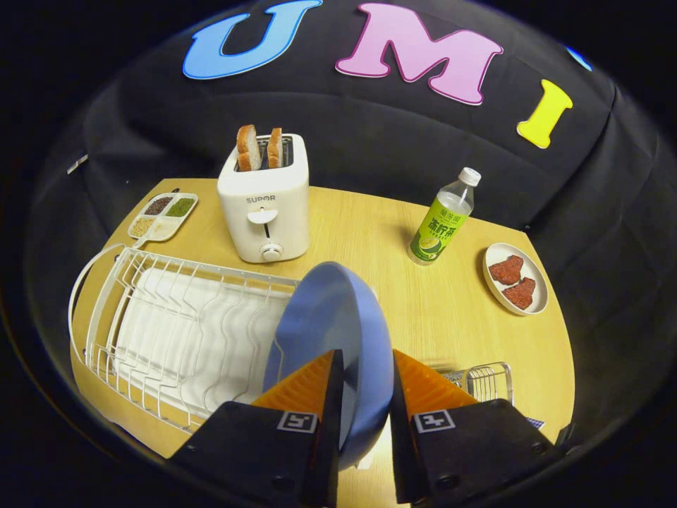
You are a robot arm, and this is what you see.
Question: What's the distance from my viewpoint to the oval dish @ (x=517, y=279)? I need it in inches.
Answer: 15.5 in

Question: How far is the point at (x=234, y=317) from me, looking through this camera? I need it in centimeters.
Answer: 29.2 cm

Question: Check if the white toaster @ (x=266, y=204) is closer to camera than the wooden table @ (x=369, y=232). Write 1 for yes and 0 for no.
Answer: 1

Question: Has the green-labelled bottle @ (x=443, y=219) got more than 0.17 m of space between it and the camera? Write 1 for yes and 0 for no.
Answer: 1

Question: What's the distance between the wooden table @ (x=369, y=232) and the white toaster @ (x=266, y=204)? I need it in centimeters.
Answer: 23.1 cm

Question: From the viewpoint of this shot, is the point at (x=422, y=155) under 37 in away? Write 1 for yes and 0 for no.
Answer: 1

